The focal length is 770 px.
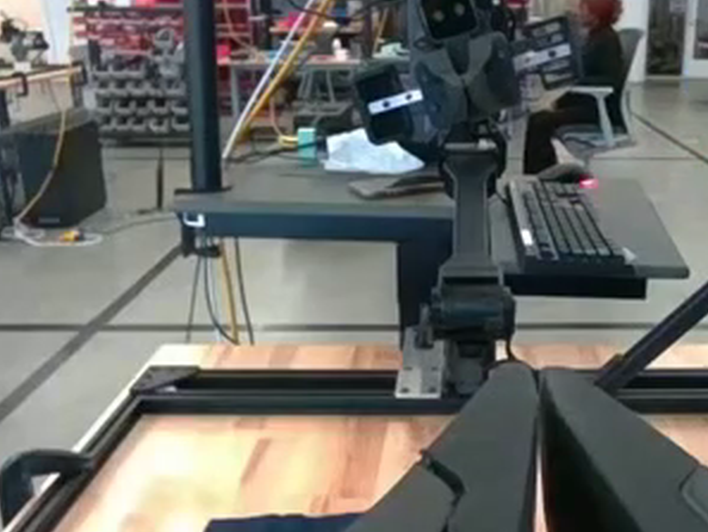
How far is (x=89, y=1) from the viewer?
5111 mm

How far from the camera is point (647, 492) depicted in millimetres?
65

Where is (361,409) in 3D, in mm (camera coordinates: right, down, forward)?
(11, 160, 874)

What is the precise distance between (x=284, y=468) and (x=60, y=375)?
2.287 meters

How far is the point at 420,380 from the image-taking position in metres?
0.860

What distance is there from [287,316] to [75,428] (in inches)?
36.71

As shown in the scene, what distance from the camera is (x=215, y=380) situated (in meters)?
0.948

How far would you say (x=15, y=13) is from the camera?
203.55 inches

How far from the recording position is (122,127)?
560.7 cm

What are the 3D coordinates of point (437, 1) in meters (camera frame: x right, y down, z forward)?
(0.062, -0.194, 0.563)

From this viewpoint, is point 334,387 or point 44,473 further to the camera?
point 334,387

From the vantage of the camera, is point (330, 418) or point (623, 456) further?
point (330, 418)

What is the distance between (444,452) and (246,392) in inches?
33.86

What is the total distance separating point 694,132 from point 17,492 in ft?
16.075

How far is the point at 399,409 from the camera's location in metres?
0.867

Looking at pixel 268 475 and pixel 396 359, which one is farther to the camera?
pixel 396 359

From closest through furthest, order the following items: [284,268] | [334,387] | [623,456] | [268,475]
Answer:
[623,456], [268,475], [334,387], [284,268]

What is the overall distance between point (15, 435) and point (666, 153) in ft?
12.762

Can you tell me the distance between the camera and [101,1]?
5.106m

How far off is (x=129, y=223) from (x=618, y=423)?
462.6cm

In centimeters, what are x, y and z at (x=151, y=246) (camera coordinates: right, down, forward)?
(-101.6, -9.8, 414.7)

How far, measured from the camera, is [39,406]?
2666mm

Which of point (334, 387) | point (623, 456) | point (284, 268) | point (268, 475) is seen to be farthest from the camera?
point (284, 268)
